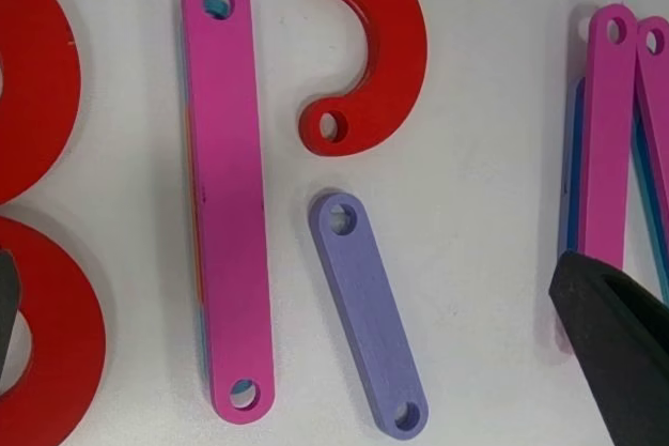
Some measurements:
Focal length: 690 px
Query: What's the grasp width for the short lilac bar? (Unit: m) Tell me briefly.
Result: My estimate is 0.019 meters.
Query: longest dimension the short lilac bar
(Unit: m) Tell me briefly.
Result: Roughly 0.088 meters at its longest.
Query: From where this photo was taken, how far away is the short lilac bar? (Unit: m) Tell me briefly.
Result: It's about 0.224 meters away.
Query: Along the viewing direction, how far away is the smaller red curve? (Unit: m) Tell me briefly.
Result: That's 0.217 meters.
